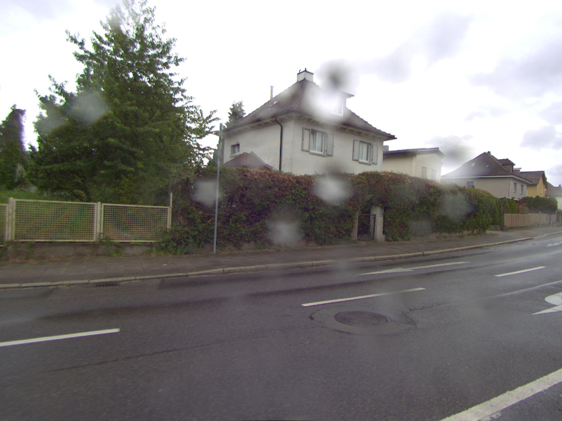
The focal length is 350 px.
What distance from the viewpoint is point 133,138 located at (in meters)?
12.2

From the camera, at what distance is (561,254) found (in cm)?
1215

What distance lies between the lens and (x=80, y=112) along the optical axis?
10431 mm

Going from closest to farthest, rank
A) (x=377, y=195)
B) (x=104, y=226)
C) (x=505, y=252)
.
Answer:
1. (x=104, y=226)
2. (x=505, y=252)
3. (x=377, y=195)

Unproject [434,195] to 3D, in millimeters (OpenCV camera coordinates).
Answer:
(7314, -675, 16590)

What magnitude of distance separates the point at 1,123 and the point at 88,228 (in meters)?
25.2

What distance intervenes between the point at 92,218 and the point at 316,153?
45.7 feet

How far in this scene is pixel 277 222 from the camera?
12049mm

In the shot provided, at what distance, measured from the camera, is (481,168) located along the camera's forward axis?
49374 mm

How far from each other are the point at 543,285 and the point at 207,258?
754 cm

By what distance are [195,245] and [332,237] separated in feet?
17.8

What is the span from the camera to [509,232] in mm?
20012

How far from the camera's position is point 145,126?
11.7m

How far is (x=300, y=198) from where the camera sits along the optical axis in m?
12.3

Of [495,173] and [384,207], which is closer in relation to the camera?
[384,207]

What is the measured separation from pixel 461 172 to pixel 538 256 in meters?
44.0

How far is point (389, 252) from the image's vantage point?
1168 centimetres

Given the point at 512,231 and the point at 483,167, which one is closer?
the point at 512,231

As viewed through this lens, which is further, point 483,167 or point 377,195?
point 483,167

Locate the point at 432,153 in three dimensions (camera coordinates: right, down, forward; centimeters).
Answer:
(1712, -619, 3926)

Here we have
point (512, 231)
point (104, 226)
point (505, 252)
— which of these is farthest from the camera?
point (512, 231)

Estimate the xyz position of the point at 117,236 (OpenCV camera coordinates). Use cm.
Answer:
(-466, 71, 978)

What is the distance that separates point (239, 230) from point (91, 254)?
14.2ft
